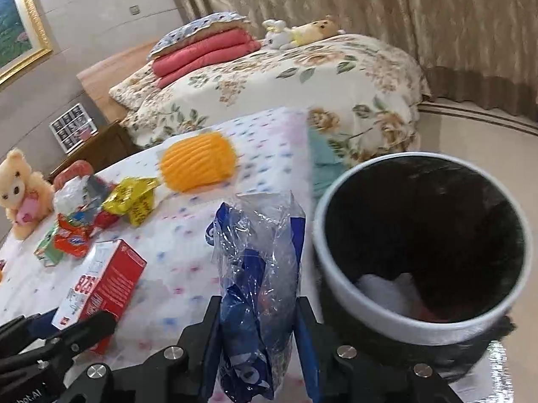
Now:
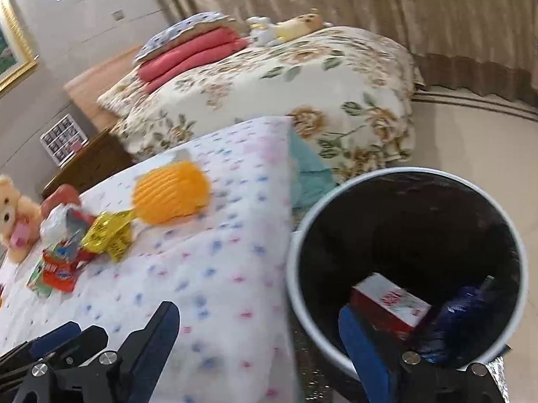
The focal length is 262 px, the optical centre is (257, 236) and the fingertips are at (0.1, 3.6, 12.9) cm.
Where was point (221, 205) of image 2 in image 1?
[248, 175]
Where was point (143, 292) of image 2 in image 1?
[167, 250]
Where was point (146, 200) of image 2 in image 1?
[174, 166]
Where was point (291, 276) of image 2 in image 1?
[318, 238]
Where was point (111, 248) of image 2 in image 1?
[133, 212]
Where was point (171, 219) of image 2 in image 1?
[195, 187]
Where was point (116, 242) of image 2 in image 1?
[138, 206]
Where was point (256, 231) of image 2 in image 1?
[285, 195]
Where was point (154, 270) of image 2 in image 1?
[180, 230]
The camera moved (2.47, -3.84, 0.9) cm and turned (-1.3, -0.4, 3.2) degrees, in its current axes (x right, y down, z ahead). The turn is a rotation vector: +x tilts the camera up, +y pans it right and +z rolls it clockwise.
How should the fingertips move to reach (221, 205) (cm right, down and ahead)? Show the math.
In image 1: (248, 175)
Lens distortion: small
With the camera's turn undone = (248, 175) rotated by (1.3, 0.4, -3.2) degrees = (246, 169)
Parallax in y = 169 − 205 = -36 px
Pixels from centre = 169 − 236 = -67 px
Depth = (focal length × move down − pixels from centre × move ahead) ÷ parallax = (262 × (-3.84) − (-67) × 0.9) ÷ (-36) = (-1006.08 − (-60.3)) ÷ (-36) = -945.78 ÷ (-36) = 26.3 cm
Right of the camera = (x − centre x) × depth ÷ focal length = (221 − 257) × 26.3 ÷ 262 = -3.6 cm
Down from the camera = (y − centre y) × depth ÷ focal length = (205 − 236) × 26.3 ÷ 262 = -3.1 cm
Offset = (right, down, depth) − fingertips = (-3.6, -3.1, 26.3) − (0.1, 3.6, 12.9) = (-3.7, -6.7, 13.4) cm
Would closing now pinch that exact spot? no
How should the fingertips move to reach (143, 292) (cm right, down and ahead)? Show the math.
In image 1: (167, 250)
Lens distortion: too large to triangulate
Depth ≈ 21.9 cm
Right of the camera ≈ -10.3 cm
Down from the camera ≈ 5.1 cm
Offset = (right, down, depth) − fingertips = (-10.3, 5.1, 21.9) − (0.1, 3.6, 12.9) = (-10.4, 1.5, 9.0) cm
Would closing now pinch that exact spot? no
